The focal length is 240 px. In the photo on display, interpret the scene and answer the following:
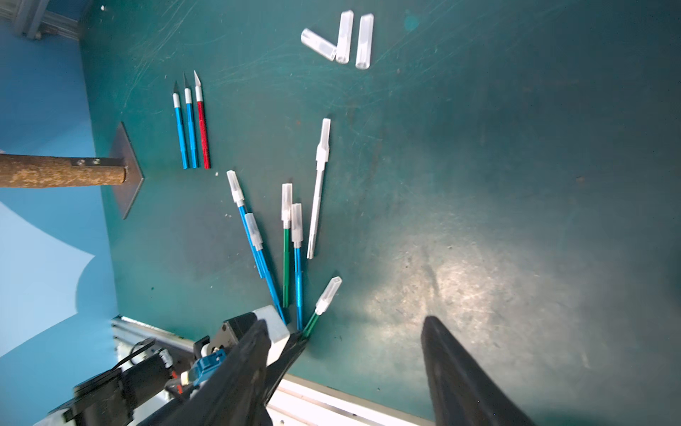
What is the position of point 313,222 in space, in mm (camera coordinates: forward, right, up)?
(264, -30, -23)

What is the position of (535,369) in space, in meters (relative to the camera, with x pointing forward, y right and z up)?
(0.176, 0.144, -0.117)

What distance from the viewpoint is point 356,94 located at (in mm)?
230

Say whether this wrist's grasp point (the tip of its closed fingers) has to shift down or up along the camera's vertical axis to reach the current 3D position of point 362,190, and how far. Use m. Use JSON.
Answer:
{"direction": "up", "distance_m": 0.060}

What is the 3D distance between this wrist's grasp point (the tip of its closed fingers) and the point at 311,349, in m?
0.225

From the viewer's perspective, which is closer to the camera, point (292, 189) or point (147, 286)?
point (292, 189)

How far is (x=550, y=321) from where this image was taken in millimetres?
170

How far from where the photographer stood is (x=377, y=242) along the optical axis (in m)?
0.231

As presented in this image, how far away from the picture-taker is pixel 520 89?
0.168 meters

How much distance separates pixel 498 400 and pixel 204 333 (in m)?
0.467

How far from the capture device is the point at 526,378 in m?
0.180

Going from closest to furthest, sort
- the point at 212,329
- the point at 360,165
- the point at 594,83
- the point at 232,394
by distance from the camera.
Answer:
the point at 232,394
the point at 594,83
the point at 360,165
the point at 212,329

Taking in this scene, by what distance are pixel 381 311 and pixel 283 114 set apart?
226 mm

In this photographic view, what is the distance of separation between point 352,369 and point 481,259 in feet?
0.574

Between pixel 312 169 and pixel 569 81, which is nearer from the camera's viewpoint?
pixel 569 81

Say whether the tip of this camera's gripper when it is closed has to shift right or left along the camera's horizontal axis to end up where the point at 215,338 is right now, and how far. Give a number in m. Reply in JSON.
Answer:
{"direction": "left", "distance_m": 0.125}

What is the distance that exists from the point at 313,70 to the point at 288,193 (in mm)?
127

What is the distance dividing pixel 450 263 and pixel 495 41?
16.0cm

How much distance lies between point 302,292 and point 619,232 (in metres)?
0.270

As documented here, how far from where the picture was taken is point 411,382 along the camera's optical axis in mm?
225

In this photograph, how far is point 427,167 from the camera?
203mm

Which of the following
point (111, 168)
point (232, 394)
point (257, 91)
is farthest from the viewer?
point (111, 168)

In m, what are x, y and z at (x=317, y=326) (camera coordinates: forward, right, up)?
(0.278, -0.027, -0.136)

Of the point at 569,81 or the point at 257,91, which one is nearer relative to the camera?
the point at 569,81

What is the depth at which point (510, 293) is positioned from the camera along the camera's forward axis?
0.593 feet

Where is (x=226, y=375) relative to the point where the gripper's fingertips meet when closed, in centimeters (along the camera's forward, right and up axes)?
(-2.8, -3.3, 0.4)

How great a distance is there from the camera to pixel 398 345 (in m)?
0.229
